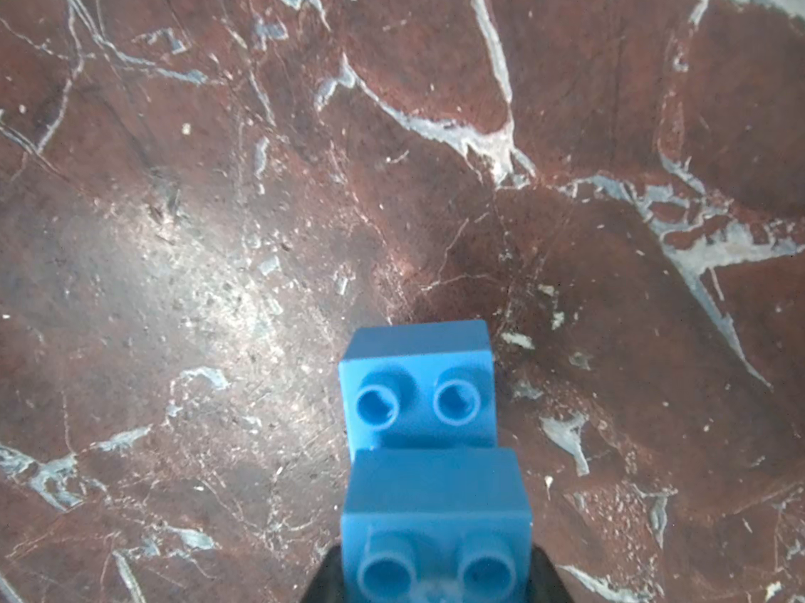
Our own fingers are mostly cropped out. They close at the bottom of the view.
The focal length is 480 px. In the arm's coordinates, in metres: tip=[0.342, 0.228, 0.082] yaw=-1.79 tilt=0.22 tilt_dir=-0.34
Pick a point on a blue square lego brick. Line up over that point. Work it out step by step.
Blue square lego brick: at (437, 525)
Going straight down, the gripper lands at: (435, 570)
Gap right in the picture: about 0.000 m
Gap up in the picture: about 0.019 m
Picture right, in the arm's axes = (cos(yaw), sin(yaw)) = (cos(-1.79), sin(-1.79)) = (-0.217, -0.976)
Picture up, in the arm's axes = (-sin(yaw), cos(yaw)) = (0.976, -0.217)
Move = gap right * picture right + gap up * picture up = 0.000 * (-0.217, -0.976) + 0.019 * (0.976, -0.217) = (0.019, -0.004) m
Goal = tip + move = (0.342, 0.228) + (0.019, -0.004) = (0.361, 0.224) m
Length of the move = sqrt(0.019^2 + (-0.004)^2) = 0.019 m
Lined up before the move (within 0.02 m)? 0.019 < 0.02, so yes
